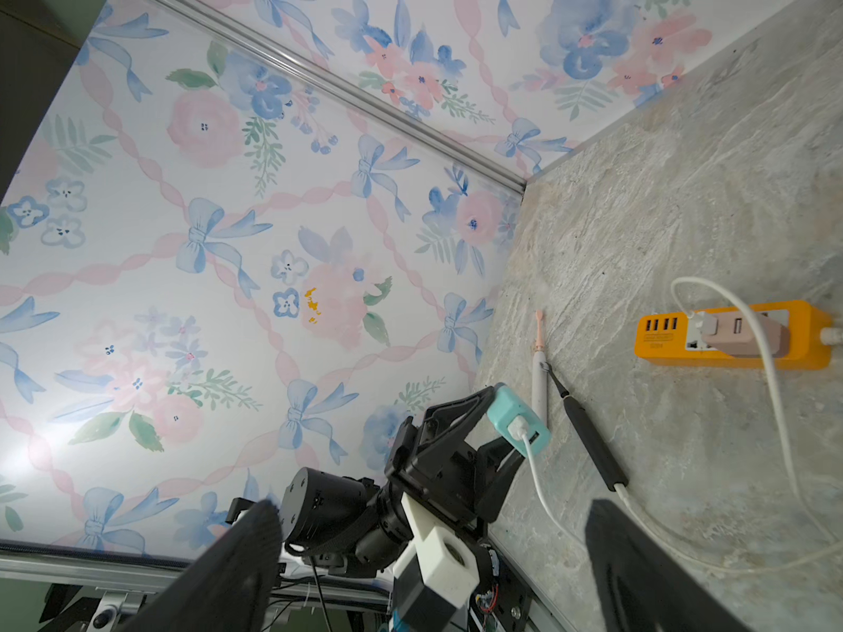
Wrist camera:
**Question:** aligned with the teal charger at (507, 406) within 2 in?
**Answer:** no

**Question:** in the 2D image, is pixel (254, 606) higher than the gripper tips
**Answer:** no

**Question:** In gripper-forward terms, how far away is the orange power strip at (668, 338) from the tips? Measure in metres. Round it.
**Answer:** 0.28 m

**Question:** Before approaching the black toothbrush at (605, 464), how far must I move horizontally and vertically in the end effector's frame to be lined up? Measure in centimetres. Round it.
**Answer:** right by 20 cm; down by 25 cm

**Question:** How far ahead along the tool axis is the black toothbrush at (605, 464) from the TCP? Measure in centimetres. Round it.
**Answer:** 25 cm

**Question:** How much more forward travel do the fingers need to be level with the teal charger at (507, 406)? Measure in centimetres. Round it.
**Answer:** 14 cm

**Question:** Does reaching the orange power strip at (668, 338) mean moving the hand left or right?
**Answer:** right

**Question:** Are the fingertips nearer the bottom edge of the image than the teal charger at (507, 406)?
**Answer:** yes

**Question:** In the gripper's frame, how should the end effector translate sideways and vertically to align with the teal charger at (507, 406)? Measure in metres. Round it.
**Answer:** right by 0.05 m; down by 0.08 m

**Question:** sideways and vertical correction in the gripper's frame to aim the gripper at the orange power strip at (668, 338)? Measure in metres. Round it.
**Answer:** right by 0.25 m; down by 0.11 m

